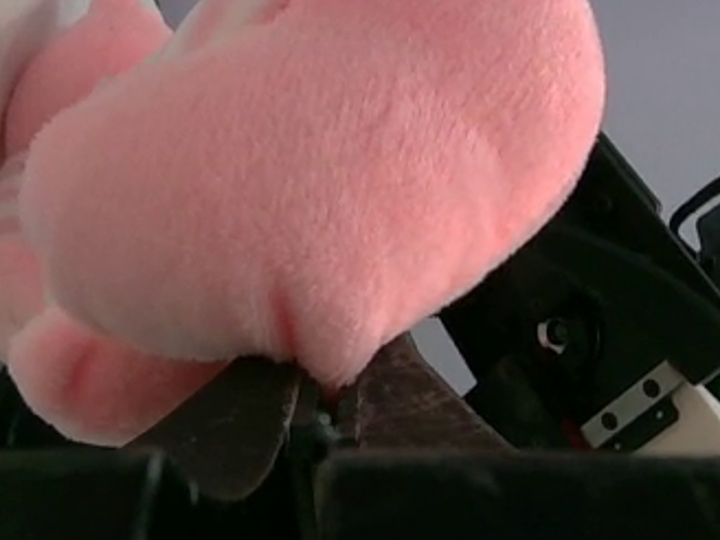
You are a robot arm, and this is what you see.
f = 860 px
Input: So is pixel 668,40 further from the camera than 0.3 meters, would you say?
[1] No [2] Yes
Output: 2
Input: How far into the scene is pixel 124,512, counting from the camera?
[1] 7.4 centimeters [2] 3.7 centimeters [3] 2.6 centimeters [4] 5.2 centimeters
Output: 2
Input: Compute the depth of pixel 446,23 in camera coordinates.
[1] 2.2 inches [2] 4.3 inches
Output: 2
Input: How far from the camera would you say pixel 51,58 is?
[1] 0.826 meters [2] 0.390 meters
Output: 2
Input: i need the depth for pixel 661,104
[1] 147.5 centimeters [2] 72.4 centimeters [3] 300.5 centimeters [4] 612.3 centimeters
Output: 2
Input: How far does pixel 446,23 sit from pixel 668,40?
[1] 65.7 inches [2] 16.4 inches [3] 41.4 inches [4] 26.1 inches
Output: 4
